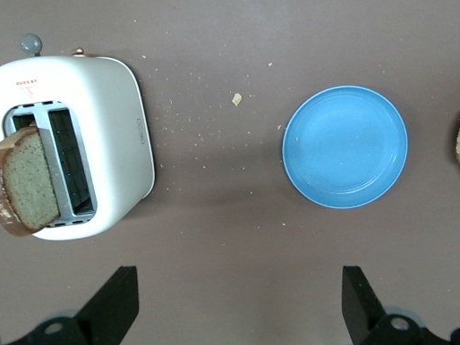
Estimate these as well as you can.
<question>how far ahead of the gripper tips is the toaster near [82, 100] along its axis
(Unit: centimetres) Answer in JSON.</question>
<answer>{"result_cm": 23.7}</answer>
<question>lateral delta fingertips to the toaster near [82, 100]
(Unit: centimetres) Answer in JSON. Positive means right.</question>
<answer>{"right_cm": -19.6}</answer>
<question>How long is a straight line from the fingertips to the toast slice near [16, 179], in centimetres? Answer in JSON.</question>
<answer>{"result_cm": 30.9}</answer>
